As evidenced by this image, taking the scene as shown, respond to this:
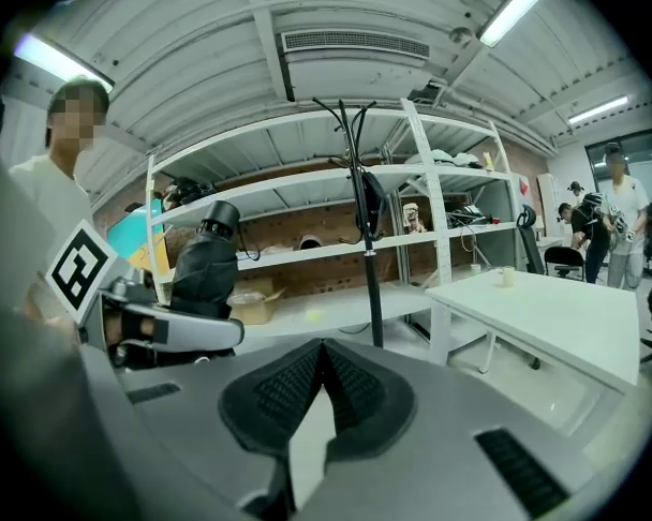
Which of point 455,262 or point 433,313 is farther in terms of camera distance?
point 455,262

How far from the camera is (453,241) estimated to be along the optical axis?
61.15 inches

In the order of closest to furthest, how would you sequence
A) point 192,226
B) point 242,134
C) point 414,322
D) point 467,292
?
point 467,292 < point 242,134 < point 192,226 < point 414,322

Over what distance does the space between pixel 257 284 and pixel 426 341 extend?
139.8cm

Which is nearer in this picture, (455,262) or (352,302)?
(352,302)

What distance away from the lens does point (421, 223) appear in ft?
3.524

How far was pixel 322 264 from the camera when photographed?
154.2 centimetres

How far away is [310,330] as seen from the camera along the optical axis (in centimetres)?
91.0

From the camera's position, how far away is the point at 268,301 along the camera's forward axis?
1036 millimetres

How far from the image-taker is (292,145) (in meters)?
1.099

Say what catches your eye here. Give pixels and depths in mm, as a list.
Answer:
- coat rack (370, 261): 673 mm

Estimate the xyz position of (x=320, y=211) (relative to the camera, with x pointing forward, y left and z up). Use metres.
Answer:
(1.504, 0.057, 0.465)

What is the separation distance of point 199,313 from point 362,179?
733mm

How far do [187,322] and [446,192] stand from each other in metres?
2.166

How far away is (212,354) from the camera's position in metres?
0.109

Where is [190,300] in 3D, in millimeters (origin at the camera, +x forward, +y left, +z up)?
(121, 124, -37)

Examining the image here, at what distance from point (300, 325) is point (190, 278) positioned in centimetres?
87.0

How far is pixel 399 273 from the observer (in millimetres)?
1509
